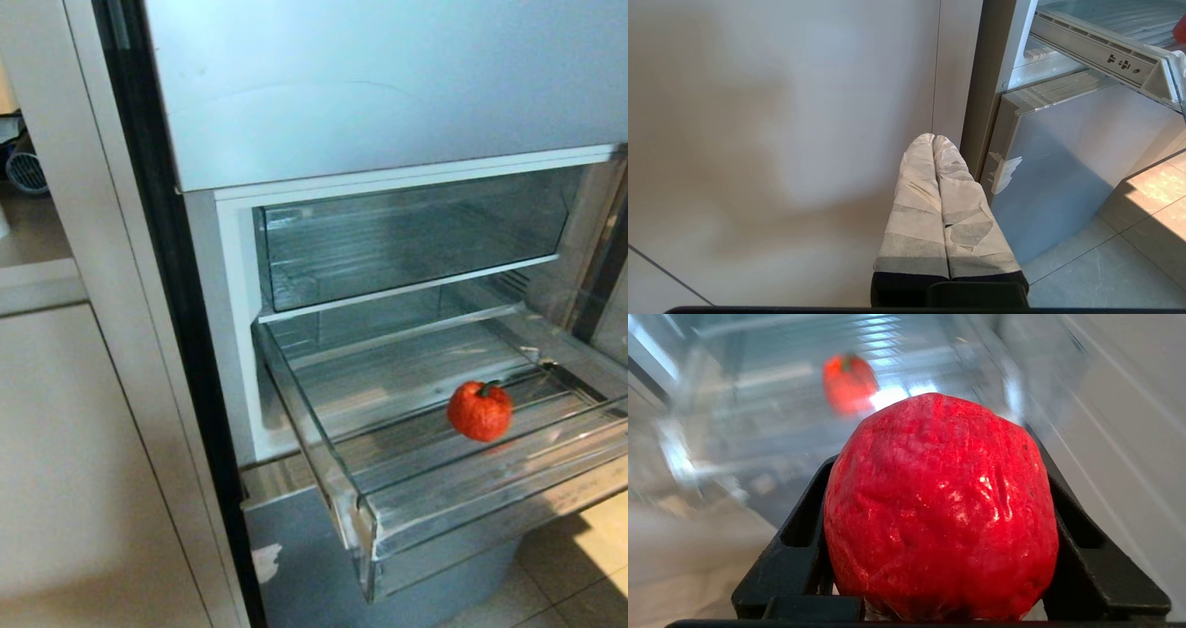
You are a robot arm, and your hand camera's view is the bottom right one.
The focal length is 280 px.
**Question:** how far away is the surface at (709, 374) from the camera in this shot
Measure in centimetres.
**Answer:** 45.2

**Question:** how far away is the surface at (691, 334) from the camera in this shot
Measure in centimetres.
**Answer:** 41.9

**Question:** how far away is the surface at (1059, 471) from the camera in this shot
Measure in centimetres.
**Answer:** 34.0

